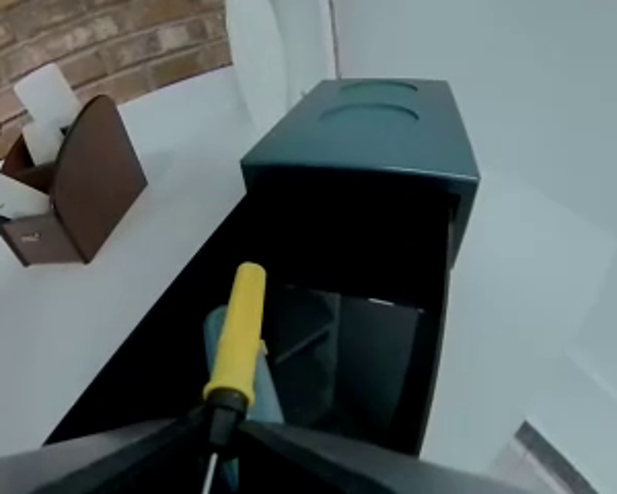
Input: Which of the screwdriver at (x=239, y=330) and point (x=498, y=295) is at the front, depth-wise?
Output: the screwdriver at (x=239, y=330)
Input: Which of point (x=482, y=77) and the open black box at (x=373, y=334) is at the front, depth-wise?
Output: the open black box at (x=373, y=334)
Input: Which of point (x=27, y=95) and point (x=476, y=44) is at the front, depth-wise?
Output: point (x=27, y=95)
